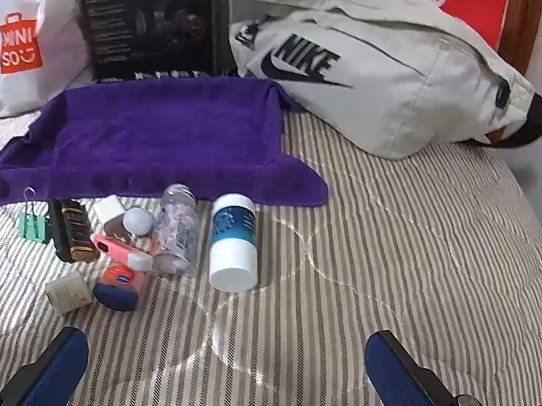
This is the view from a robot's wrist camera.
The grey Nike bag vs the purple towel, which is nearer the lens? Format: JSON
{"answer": "grey Nike bag"}
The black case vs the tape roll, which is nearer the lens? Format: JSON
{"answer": "tape roll"}
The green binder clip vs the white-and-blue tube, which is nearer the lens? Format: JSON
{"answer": "white-and-blue tube"}
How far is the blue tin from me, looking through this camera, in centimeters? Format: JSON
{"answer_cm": 23.4}
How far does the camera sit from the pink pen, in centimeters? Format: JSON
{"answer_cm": 24.6}
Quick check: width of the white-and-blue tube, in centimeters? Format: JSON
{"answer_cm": 3.5}
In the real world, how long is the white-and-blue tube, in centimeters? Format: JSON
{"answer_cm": 8.1}
